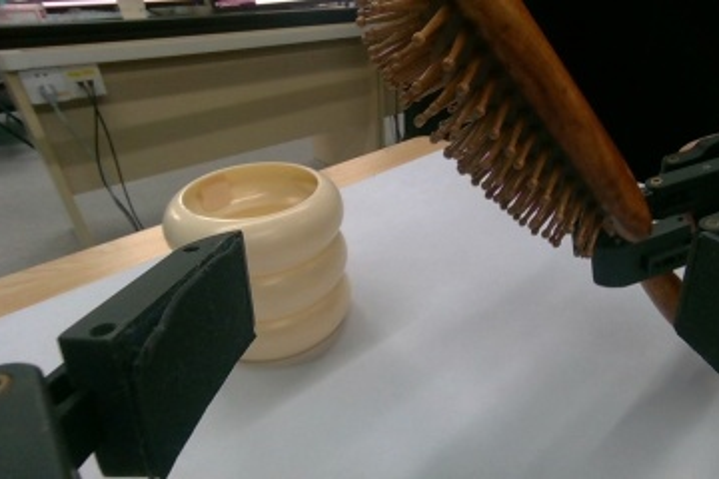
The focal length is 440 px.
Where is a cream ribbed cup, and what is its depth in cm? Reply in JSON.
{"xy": [274, 200], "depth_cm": 29.7}
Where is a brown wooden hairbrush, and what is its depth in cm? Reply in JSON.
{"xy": [462, 54], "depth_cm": 12.4}
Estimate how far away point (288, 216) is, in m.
0.234
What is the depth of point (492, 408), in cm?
24.5
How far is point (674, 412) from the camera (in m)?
0.241
